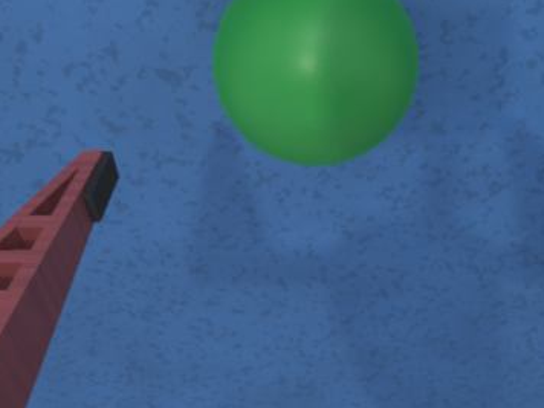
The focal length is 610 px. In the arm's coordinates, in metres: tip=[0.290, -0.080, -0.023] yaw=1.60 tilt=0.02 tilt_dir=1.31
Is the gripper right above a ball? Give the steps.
Ball: at (315, 61)
Going straight down, the gripper lands at: (329, 88)
Gap right in the image ≈ -0.004 m
Gap up in the image ≈ 0.007 m
Image right, in the arm's axes = (cos(yaw), sin(yaw)) = (cos(1.60), sin(1.60)) = (-0.029, 1.000)
Image up, in the arm's axes = (-sin(yaw), cos(yaw)) = (-1.000, -0.029)
Move = gap right · image right + gap up · image up = -0.004 · (-0.029, 1.000) + 0.007 · (-1.000, -0.029) = (-0.007, -0.004) m
New position = tip + move = (0.290, -0.080) + (-0.007, -0.004) = (0.283, -0.084) m
Length of the move = √((-0.007)² + (-0.004)²) = 0.008 m
Lined up (within 0.02 m)? 0.008 < 0.02, so yes
